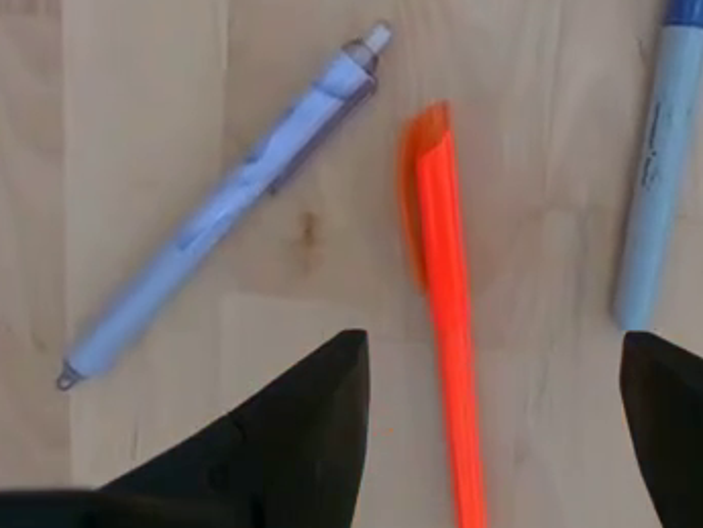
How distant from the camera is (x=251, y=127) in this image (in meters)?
0.196

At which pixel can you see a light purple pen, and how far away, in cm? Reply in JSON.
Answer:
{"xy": [225, 210], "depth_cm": 19.3}

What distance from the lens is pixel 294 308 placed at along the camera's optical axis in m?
0.206

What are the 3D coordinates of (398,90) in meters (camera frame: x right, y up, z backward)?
(0.014, 0.050, -0.189)

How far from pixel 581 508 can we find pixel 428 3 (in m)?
0.164

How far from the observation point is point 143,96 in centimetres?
19.8

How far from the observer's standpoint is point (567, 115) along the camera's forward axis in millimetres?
184

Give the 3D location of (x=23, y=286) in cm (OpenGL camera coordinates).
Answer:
(-10.0, -0.7, -21.5)

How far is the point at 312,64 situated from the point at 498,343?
100 mm

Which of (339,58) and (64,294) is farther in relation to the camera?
(64,294)

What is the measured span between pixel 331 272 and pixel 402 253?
22 millimetres

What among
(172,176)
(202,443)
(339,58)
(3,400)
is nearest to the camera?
(202,443)

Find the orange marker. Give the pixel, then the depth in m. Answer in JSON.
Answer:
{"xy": [445, 343], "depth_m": 0.197}

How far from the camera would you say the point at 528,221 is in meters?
0.192

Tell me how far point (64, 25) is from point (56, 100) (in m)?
0.022

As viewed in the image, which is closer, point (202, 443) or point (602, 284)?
point (202, 443)

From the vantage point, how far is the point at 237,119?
0.644 feet

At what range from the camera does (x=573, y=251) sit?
0.192 metres

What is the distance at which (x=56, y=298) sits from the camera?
0.705 feet
